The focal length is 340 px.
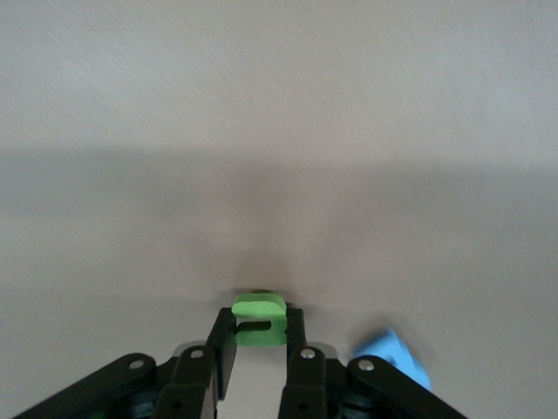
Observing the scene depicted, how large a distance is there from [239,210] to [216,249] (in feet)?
0.07

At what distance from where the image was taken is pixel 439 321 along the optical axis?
0.527 ft

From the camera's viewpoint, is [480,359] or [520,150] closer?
[520,150]

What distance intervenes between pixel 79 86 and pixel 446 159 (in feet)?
0.53

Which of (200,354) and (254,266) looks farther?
(254,266)

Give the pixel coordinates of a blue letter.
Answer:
[394,355]

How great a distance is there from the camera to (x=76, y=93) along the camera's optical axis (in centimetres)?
14.5

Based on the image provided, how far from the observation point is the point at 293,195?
15.1cm

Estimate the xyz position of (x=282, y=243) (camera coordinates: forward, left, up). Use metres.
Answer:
(0.156, -0.001, -0.014)

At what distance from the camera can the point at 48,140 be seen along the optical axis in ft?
0.49

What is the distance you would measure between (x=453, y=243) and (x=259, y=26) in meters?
0.12

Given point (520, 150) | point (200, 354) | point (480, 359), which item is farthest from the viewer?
point (480, 359)

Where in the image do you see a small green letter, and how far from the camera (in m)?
[258, 315], 0.147 m

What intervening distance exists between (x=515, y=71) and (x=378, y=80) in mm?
54

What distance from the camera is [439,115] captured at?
14.0 cm

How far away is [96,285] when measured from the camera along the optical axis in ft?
0.54

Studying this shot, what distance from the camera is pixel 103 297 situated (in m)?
0.17

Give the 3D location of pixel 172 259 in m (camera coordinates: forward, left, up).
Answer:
(0.161, 0.052, -0.022)

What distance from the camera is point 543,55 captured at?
0.434 feet
